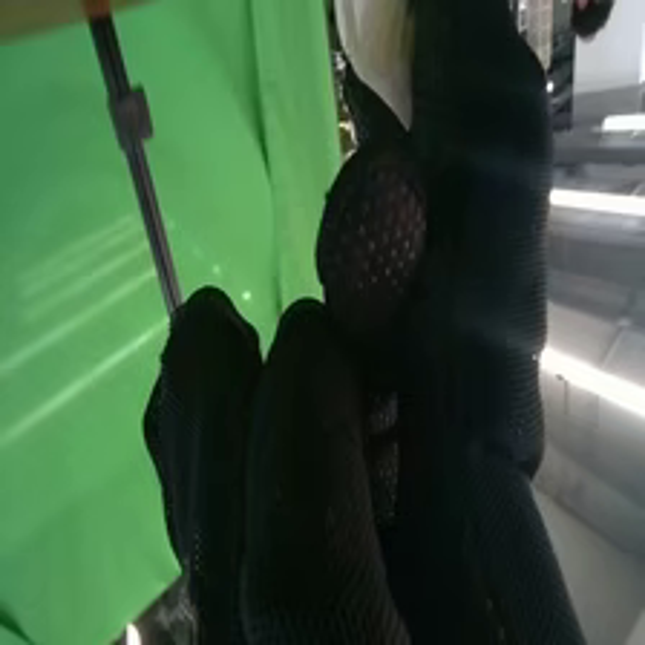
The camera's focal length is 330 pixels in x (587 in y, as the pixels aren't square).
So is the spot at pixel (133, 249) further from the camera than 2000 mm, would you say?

nope

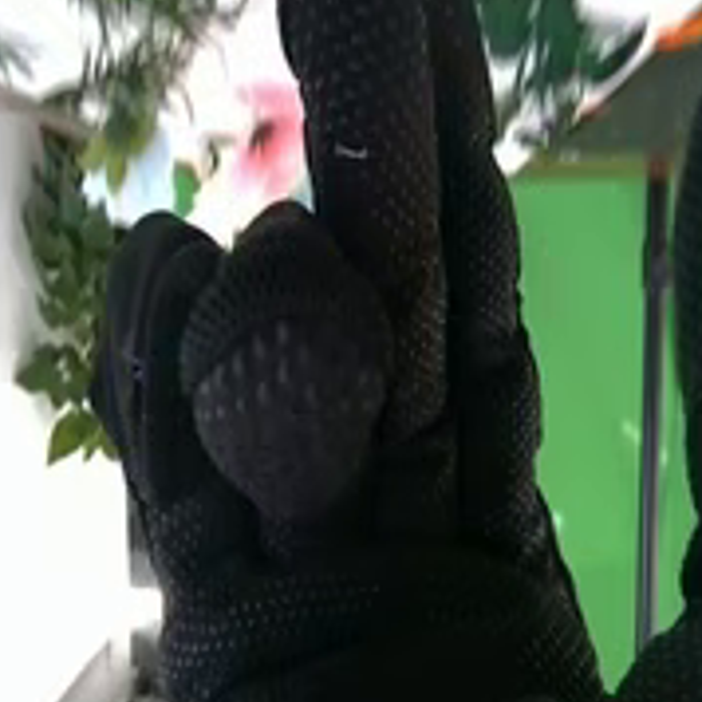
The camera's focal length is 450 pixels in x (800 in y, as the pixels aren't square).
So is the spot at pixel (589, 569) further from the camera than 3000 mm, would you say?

nope

